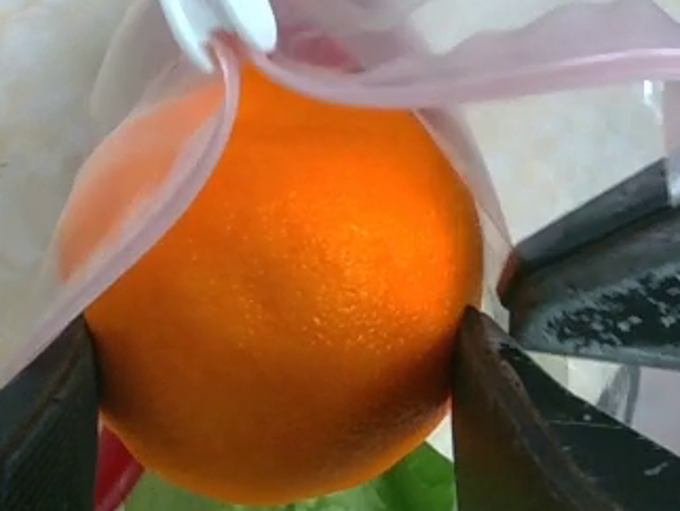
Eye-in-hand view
As seen in the frame, should the dimpled orange fruit at pixel (275, 324) be carried up or down to reach the bag at pixel (455, 28)?
Answer: Up
Imagine someone sliding the dimpled orange fruit at pixel (275, 324) over to the bag at pixel (455, 28). Right or left, in the image?
Answer: Right
Is the dimpled orange fruit at pixel (275, 324) less broad than 7.4 cm? (Y/N)
Answer: Y
